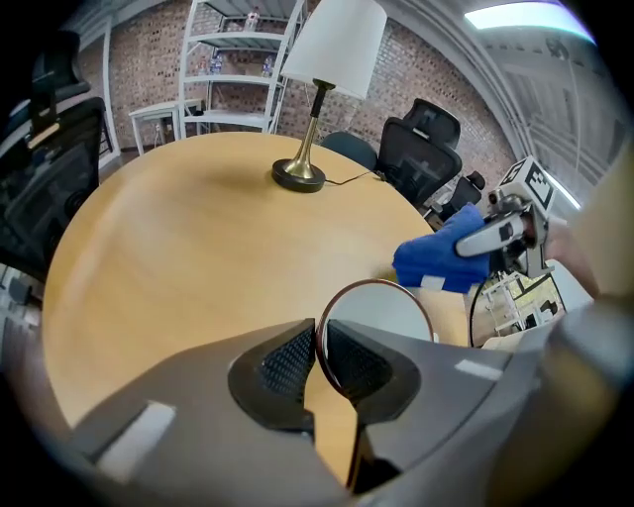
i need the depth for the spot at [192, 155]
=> 287mm
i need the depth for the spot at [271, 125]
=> 1371mm
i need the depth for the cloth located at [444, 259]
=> 157mm
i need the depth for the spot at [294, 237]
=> 232mm
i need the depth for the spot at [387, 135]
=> 731mm
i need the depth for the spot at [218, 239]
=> 187mm
